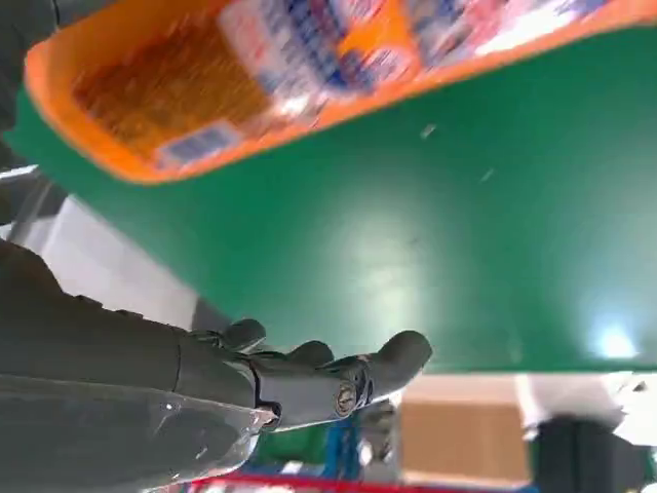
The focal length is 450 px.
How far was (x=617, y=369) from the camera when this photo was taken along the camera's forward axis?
0.57 m

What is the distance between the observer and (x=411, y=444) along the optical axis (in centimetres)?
80.3

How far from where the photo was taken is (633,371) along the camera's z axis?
0.57 metres

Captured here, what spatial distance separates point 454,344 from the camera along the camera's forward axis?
20.53 inches

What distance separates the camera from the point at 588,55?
7.89 inches

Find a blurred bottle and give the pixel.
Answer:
(342, 73)

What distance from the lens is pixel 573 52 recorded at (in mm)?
200
